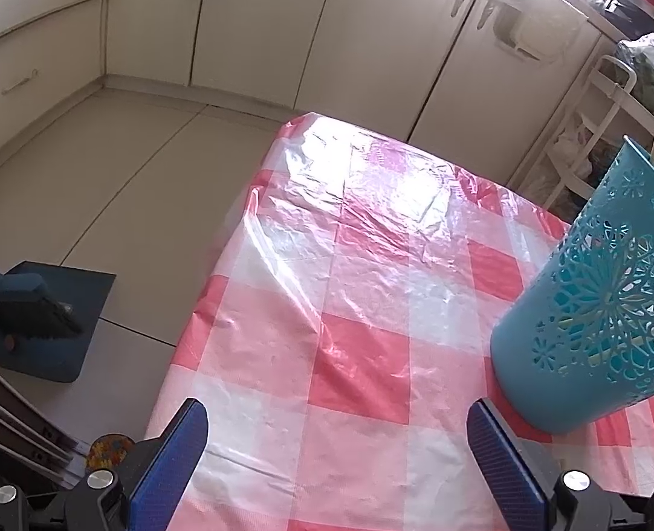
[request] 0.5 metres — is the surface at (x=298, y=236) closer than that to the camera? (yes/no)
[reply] Yes.
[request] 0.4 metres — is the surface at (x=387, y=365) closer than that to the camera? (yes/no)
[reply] Yes.
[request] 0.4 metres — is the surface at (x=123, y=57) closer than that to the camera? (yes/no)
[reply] No.
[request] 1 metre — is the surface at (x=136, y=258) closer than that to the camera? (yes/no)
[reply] Yes.
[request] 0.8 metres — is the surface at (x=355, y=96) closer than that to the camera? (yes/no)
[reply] No.
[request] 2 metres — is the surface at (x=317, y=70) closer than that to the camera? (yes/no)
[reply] Yes.
